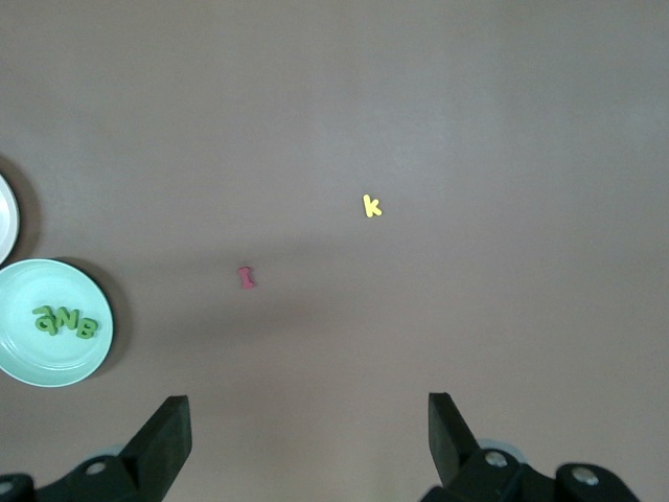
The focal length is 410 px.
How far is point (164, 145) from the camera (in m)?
0.59
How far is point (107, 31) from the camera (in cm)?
56.7
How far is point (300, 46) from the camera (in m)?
0.57
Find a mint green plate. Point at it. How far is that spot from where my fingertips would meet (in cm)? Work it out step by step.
Where the fingertips would meet: pixel (309, 400), depth ≈ 16.4 cm
Mint green plate: pixel (43, 360), depth ≈ 62.7 cm
Forward = object depth - fingertip depth = 62.7 - 16.4 = 46.3 cm
Right of the fingertips ≈ -44.8 cm
Down from the fingertips ≈ 10.8 cm
Total distance = √(forward² + right² + down²) = √(46.3² + (-44.8)² + 10.8²) = 65.3 cm
